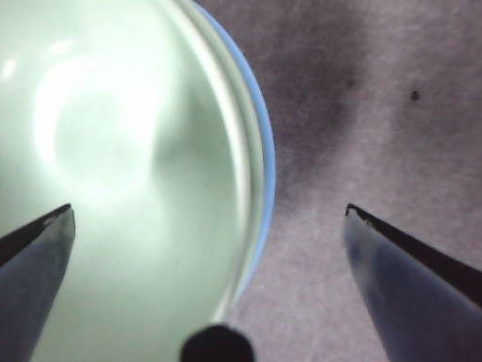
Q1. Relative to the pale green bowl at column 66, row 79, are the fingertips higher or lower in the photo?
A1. Lower.

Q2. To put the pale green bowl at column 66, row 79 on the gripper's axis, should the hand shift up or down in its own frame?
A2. Up.

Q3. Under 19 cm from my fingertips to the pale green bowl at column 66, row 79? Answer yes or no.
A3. Yes.

